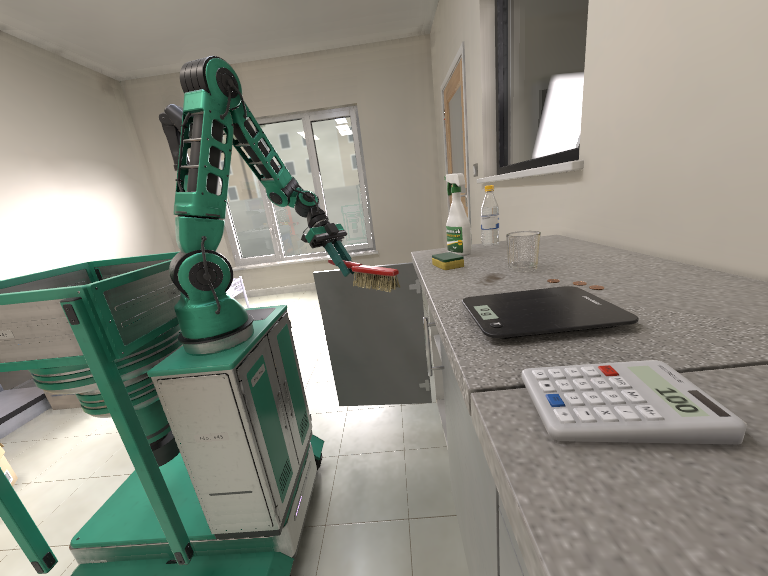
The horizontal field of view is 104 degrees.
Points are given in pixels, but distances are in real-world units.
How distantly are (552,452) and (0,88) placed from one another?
4.082 meters

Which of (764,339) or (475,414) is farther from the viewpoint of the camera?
(764,339)

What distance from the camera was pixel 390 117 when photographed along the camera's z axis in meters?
3.466

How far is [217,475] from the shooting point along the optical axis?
2.549 feet

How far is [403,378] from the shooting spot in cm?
137.1

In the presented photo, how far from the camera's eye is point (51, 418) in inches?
75.75

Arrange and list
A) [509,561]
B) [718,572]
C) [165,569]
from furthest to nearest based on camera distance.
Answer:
[165,569] → [509,561] → [718,572]

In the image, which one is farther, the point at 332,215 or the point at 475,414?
the point at 332,215

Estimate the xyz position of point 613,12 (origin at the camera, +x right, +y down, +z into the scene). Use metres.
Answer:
(0.609, -0.731, 0.794)

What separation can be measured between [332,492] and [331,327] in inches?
25.76

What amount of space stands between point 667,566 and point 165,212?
481.5 centimetres

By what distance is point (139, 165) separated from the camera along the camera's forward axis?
353.8 centimetres

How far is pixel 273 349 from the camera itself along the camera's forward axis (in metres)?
0.907

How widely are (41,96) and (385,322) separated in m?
3.703

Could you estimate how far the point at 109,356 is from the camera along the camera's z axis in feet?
2.095

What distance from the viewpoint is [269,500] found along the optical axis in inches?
31.68

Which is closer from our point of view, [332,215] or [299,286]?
[299,286]

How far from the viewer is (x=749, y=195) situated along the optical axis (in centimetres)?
54.1

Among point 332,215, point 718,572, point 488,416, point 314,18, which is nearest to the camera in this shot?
point 718,572

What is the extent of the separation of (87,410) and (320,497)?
82.7cm

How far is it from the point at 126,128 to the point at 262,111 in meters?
1.549

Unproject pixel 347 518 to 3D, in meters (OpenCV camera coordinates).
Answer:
(-0.133, 0.837, 1.087)

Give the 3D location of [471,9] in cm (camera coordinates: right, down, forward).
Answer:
(54.5, -173.5, 186.4)
